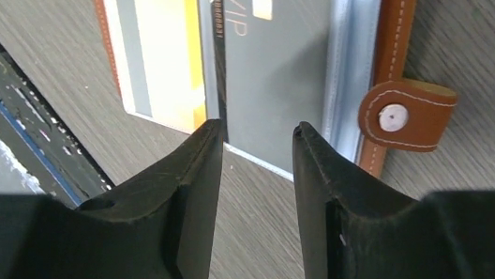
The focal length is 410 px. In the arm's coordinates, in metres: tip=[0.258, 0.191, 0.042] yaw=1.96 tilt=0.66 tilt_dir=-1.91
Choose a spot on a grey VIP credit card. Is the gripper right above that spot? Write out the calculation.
Grey VIP credit card: pixel (283, 56)
Going straight down, the gripper lands at: (280, 105)
Offset right in the image ≈ 0.001 m
Offset up in the image ≈ 0.022 m
Image right, in the arm's axes = (cos(yaw), sin(yaw)) = (cos(1.96), sin(1.96)) = (-0.379, 0.925)
Image up, in the arm's axes = (-sin(yaw), cos(yaw)) = (-0.925, -0.379)
Move = offset right × image right + offset up × image up = 0.001 × (-0.379, 0.925) + 0.022 × (-0.925, -0.379) = (-0.021, -0.007) m
Goal = tip + move = (0.258, 0.191) + (-0.021, -0.007) = (0.237, 0.184) m
Length of the move = √((-0.021)² + (-0.007)²) = 0.022 m
Lined up (within 0.02 m)? 0.022 ≥ 0.02, so no
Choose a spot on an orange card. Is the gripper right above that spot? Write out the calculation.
Orange card: pixel (161, 38)
Going straight down, the gripper lands at: (280, 105)
Offset right in the image ≈ -0.064 m
Offset up in the image ≈ 0.017 m
Image right, in the arm's axes = (cos(yaw), sin(yaw)) = (cos(1.96), sin(1.96)) = (-0.379, 0.925)
Image up, in the arm's axes = (-sin(yaw), cos(yaw)) = (-0.925, -0.379)
Move = offset right × image right + offset up × image up = -0.064 × (-0.379, 0.925) + 0.017 × (-0.925, -0.379) = (0.009, -0.066) m
Goal = tip + move = (0.258, 0.191) + (0.009, -0.066) = (0.267, 0.125) m
Length of the move = √(0.009² + (-0.066)²) = 0.067 m
Lined up (within 0.02 m)? 0.067 ≥ 0.02, so no
